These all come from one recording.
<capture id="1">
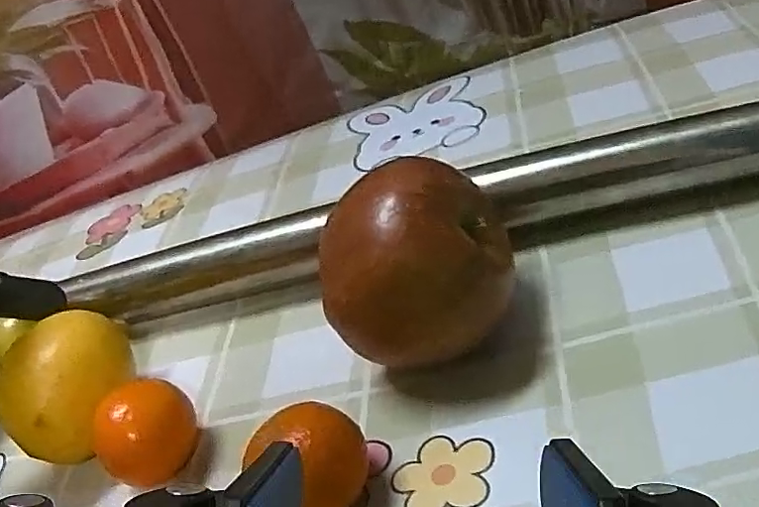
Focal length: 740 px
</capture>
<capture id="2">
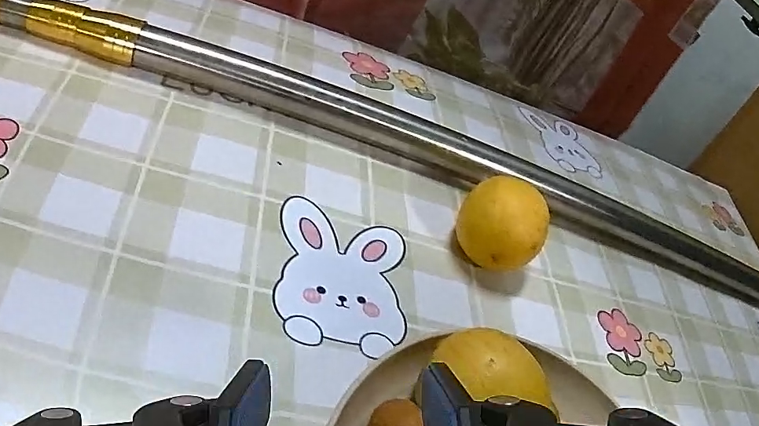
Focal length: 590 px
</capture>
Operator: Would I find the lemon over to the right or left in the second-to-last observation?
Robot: Left
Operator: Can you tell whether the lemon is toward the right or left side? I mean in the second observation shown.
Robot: Right
